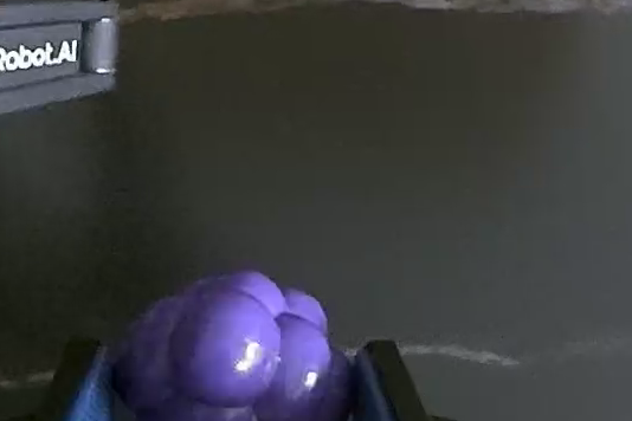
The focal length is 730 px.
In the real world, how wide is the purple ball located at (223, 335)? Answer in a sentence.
I'd put it at 1.5 cm.
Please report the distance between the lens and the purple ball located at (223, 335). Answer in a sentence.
It's 9.9 cm away.
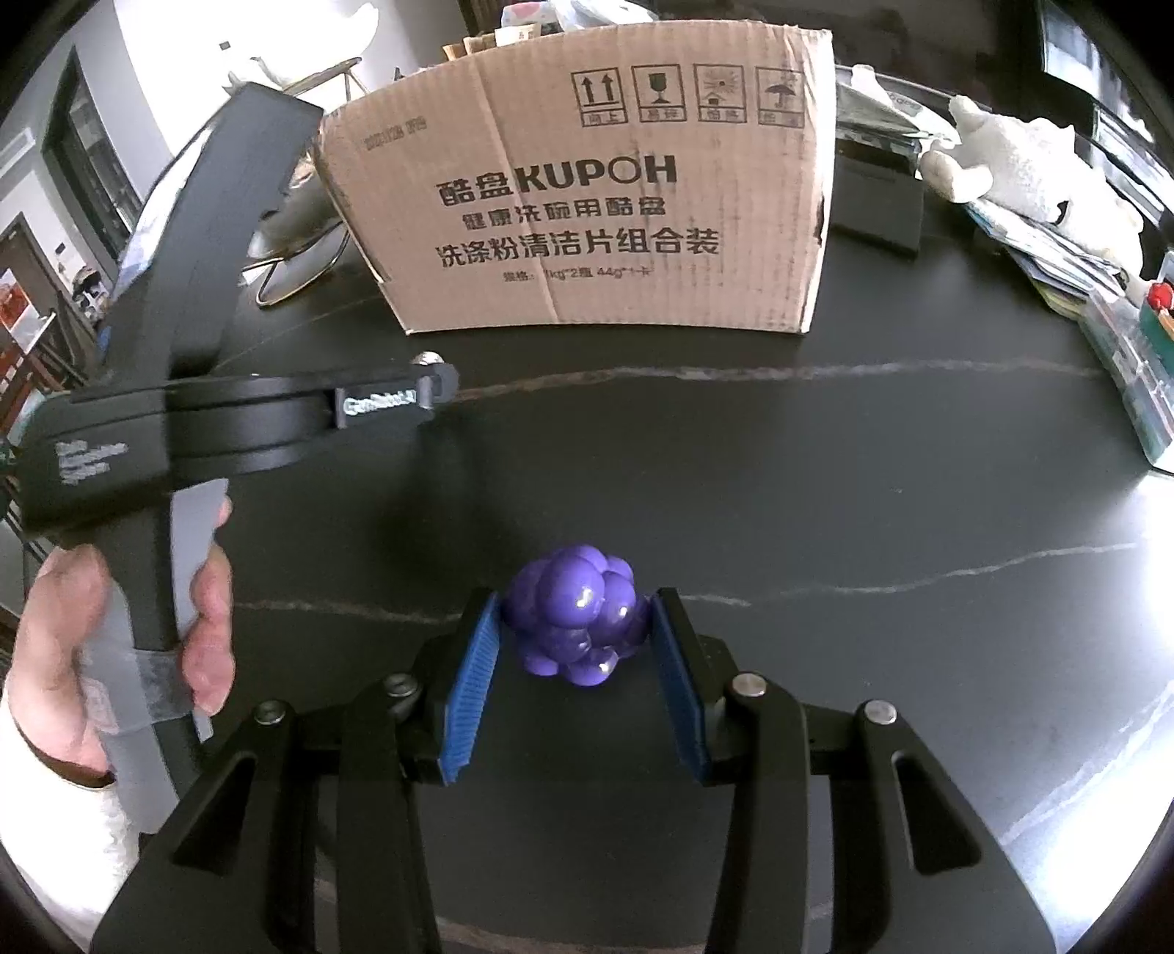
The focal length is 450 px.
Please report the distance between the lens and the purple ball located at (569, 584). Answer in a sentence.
It's 9.8 cm away.
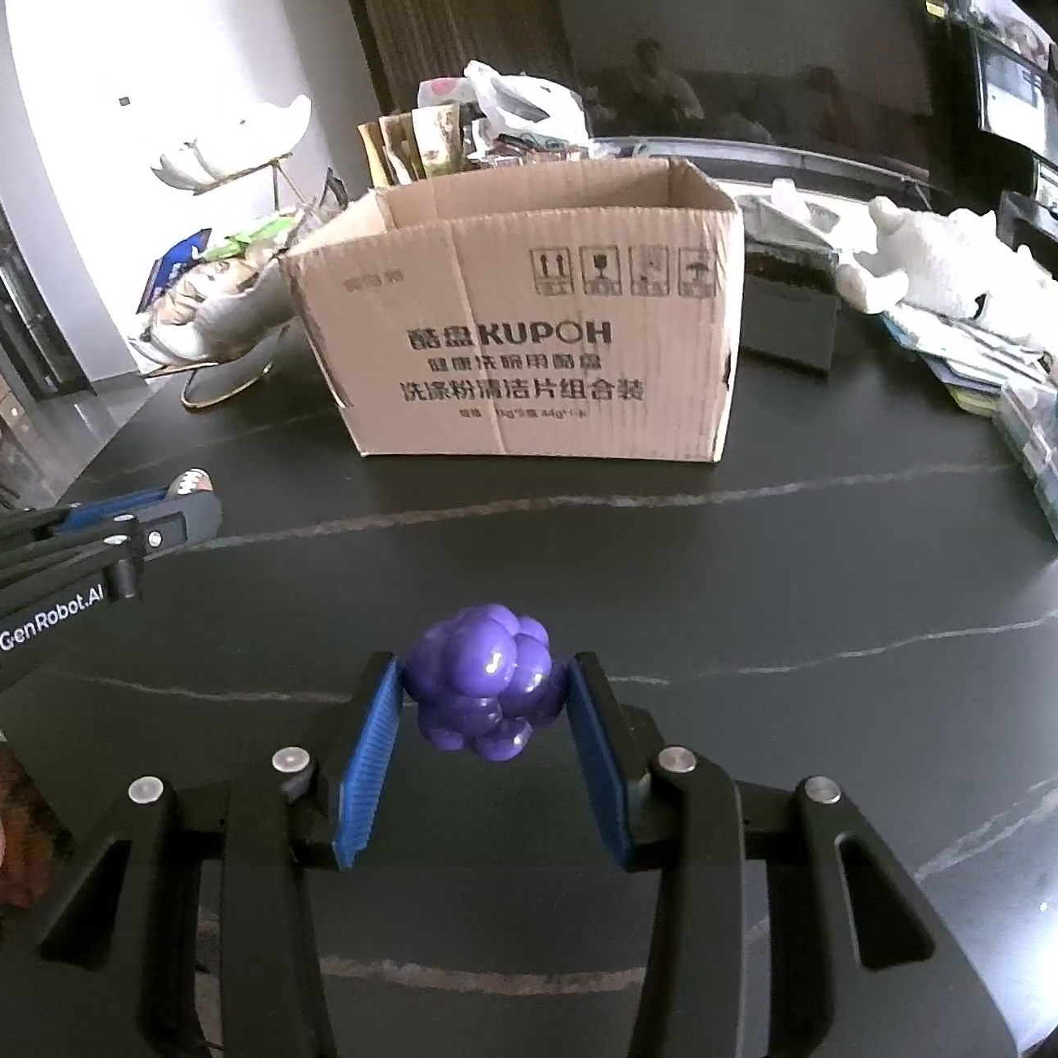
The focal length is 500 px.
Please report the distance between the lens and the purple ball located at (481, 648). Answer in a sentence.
It's 9.8 cm away.
